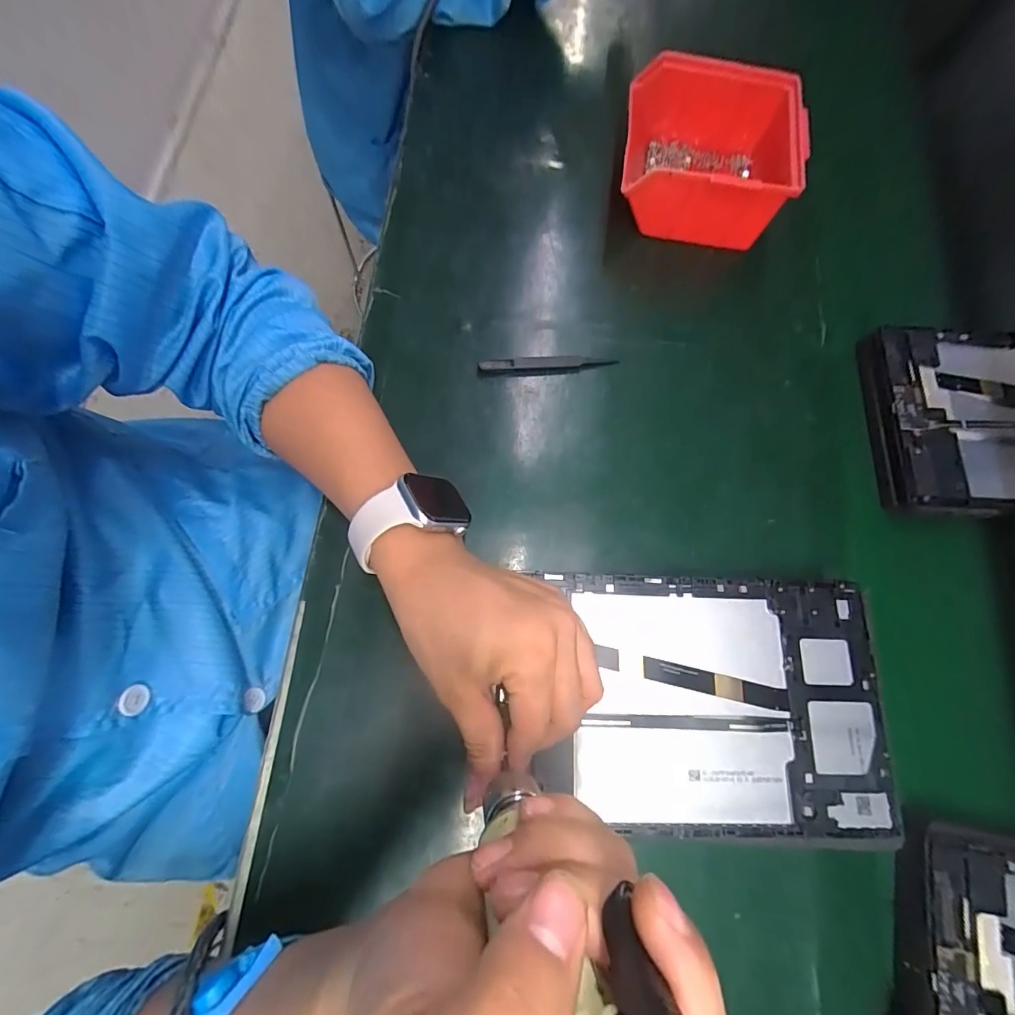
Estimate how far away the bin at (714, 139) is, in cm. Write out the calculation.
Edge pixels: (716, 58), (718, 249)
Physical span across the line of sight ≈ 15.9 cm
Span in pixels = √((718 - 716)² + (249 - 58)²) = 191 px
Focal length ≈ 460 px
Distance = focal length × physical span / span in pixels = 460 × 15.9 / 191 = 38.3 cm
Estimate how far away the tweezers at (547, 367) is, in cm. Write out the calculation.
Edge pixels: (477, 370), (619, 362)
Physical span across the line of sight ≈ 11.1 cm
Span in pixels = √((619 - 477)² + (370 - 362)²) = 142 px
Distance = focal length × physical span / span in pixels = 460 × 11.1 / 142 = 36.0 cm
